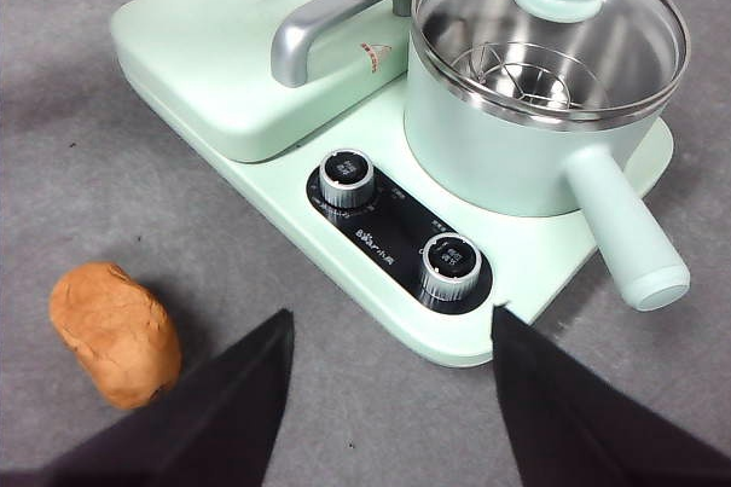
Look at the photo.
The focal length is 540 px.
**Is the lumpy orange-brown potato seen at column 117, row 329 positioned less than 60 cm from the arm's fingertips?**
Yes

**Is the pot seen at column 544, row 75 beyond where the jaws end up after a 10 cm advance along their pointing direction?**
Yes

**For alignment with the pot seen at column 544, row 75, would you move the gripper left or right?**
Right

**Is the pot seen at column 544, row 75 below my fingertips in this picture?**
No

